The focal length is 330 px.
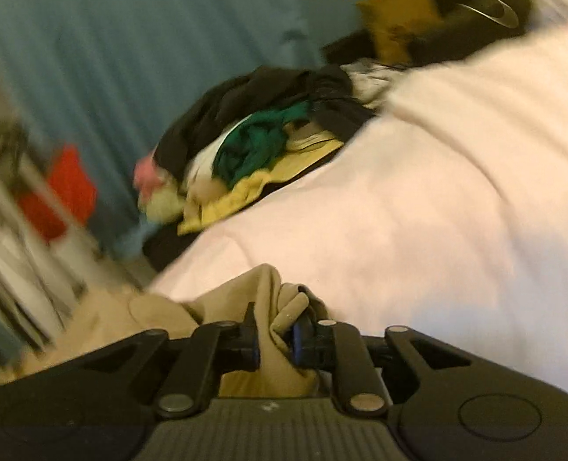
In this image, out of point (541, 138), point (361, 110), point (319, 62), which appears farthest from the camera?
point (319, 62)

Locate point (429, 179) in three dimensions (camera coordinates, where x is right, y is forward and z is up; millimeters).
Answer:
(97, 201, 34)

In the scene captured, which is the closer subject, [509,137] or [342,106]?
[509,137]

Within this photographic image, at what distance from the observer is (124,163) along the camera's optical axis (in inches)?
43.80

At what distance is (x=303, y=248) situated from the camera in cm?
22.3

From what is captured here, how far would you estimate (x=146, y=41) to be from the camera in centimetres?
97.2

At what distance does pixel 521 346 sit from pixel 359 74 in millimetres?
971

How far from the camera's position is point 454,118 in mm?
223

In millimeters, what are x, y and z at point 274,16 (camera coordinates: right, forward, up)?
(-31, 1049, 812)

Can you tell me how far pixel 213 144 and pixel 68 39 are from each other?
0.787m

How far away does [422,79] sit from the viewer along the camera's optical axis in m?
0.294

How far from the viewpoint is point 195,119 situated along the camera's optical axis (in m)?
0.796

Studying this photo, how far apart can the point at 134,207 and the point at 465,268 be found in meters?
1.190

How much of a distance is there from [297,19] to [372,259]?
120.0 centimetres

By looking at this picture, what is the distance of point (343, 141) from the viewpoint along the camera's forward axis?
784 mm

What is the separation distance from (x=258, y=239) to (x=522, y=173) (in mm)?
196

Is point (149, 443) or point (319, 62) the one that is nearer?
point (149, 443)

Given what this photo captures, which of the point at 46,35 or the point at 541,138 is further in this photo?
the point at 46,35

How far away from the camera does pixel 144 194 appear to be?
0.995m

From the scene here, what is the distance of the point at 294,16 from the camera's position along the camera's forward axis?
1057 millimetres

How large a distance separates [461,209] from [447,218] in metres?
0.011

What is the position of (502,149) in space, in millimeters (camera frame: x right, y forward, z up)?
(145, 176, 53)

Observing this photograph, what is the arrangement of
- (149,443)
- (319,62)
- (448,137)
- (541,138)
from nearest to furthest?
(149,443)
(541,138)
(448,137)
(319,62)
